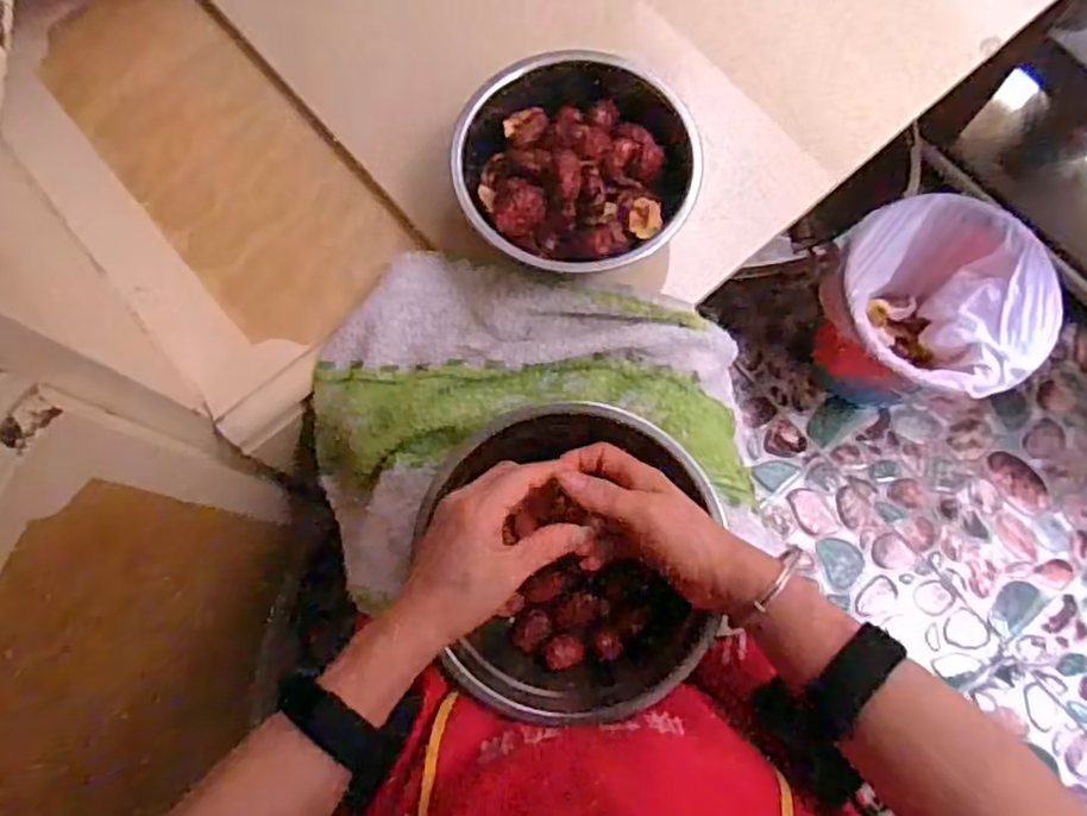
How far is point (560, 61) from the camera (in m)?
0.48
